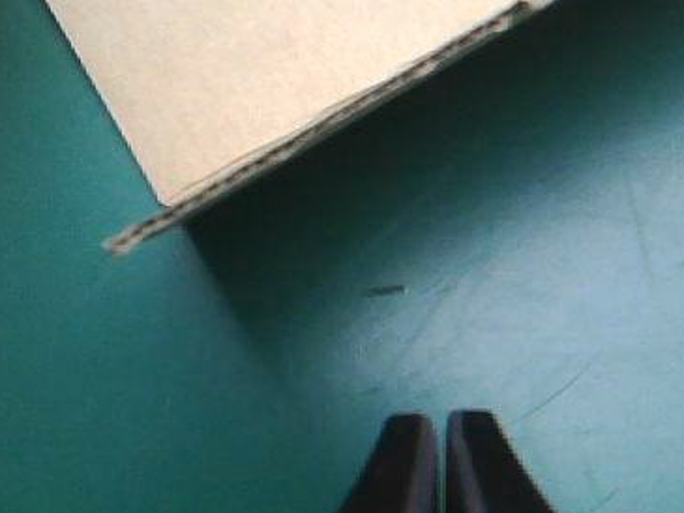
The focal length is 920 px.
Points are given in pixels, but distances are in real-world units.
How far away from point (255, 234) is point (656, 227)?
83 mm

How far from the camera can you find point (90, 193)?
0.627 feet

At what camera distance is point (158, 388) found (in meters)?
0.186

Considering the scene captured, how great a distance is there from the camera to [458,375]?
0.609ft

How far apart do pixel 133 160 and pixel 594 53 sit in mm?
98

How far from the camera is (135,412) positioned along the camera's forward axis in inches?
7.30

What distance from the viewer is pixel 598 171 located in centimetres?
19.0

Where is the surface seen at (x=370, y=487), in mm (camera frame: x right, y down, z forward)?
(3, 24, 96)

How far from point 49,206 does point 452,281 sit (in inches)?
3.20

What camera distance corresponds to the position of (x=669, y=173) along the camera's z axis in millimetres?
190

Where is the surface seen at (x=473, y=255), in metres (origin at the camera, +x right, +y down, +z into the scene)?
(0.027, 0.000, 0.188)

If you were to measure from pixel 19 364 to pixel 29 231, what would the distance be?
26mm

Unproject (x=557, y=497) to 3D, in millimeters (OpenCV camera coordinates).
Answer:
(43, 48, 182)

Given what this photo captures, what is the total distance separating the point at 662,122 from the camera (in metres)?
0.191

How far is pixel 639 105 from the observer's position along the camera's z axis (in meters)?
0.191

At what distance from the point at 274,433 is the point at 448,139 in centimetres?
6.9

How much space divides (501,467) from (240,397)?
0.095 metres

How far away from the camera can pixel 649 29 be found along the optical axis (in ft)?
0.635
